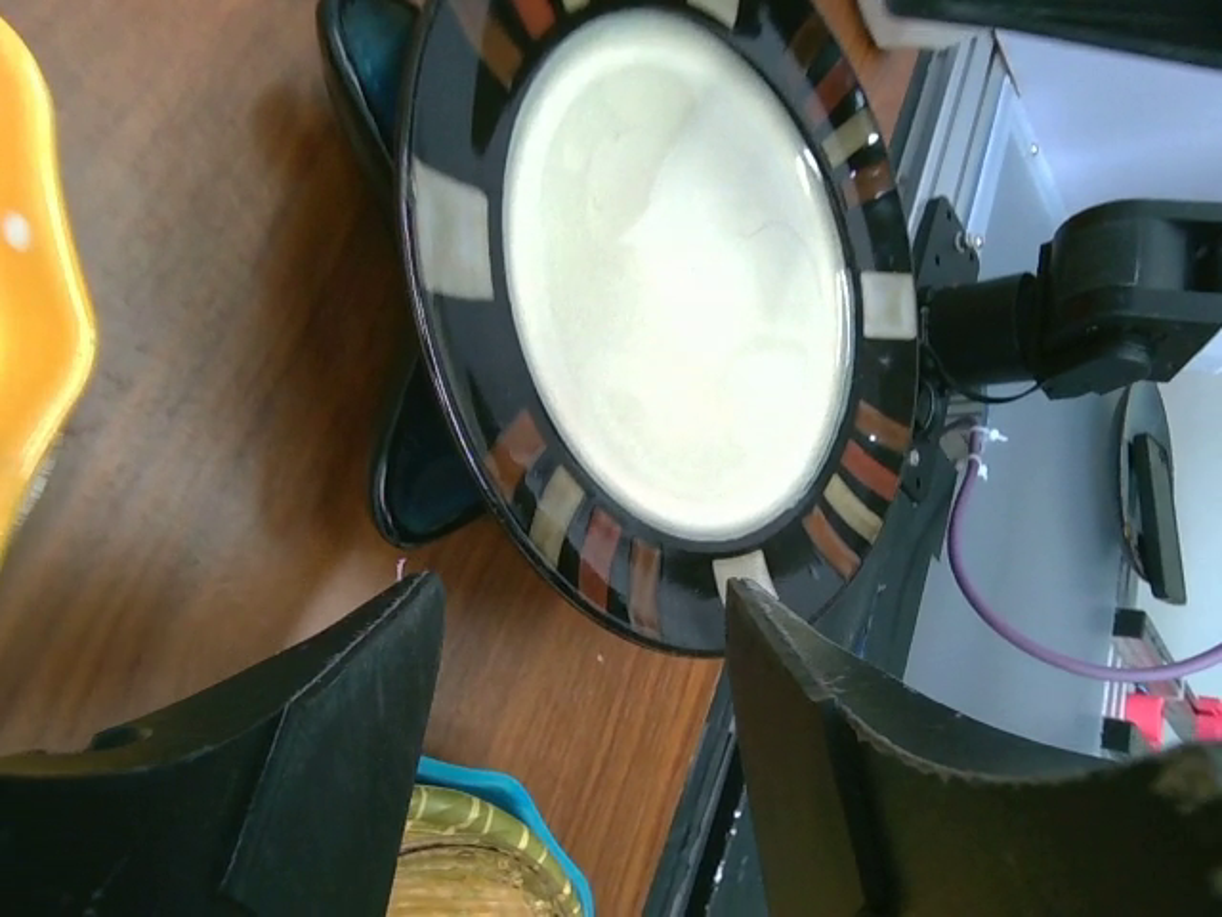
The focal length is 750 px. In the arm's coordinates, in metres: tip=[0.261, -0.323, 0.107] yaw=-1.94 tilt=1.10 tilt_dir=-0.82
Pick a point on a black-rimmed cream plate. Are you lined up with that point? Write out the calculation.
Black-rimmed cream plate: at (655, 239)
Where the gripper would land if lowered straight down: (376, 567)
Error right in the image ≈ 0.056 m
Error up in the image ≈ 0.098 m
Image right, in the arm's axes = (cos(yaw), sin(yaw)) = (cos(-1.94), sin(-1.94)) = (-0.361, -0.933)
Image up, in the arm's axes = (-sin(yaw), cos(yaw)) = (0.933, -0.361)
Move = error right * image right + error up * image up = 0.056 * (-0.361, -0.933) + 0.098 * (0.933, -0.361) = (0.071, -0.088) m
New position = tip + move = (0.261, -0.323) + (0.071, -0.088) = (0.332, -0.411) m
Distance to move = sqrt(0.071^2 + (-0.088)^2) = 0.113 m
Lined up (within 0.02 m)? 0.113 >= 0.02, so no
